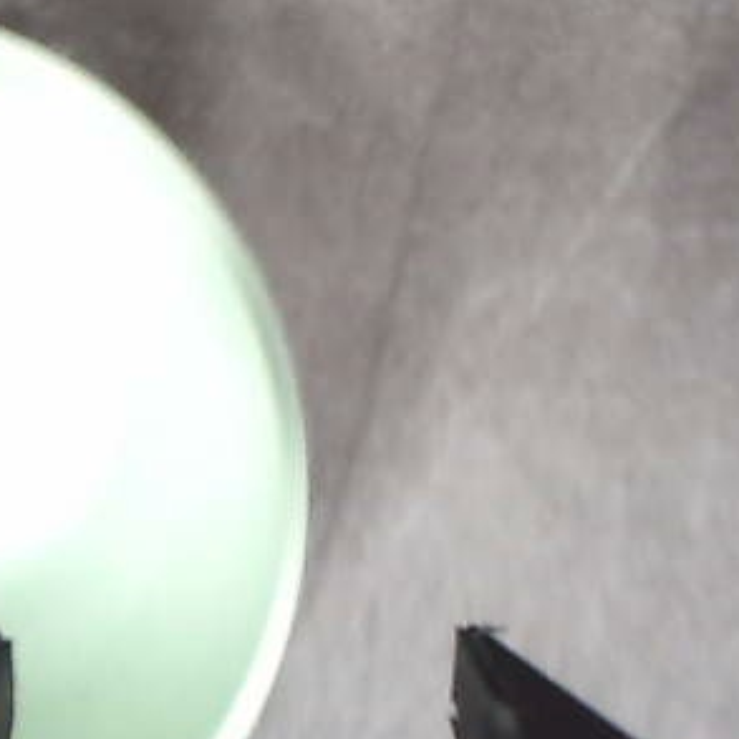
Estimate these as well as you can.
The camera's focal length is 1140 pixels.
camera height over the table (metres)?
About 0.209 m
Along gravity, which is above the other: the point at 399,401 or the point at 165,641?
The point at 165,641
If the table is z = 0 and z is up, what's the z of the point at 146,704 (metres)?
About 0.032 m
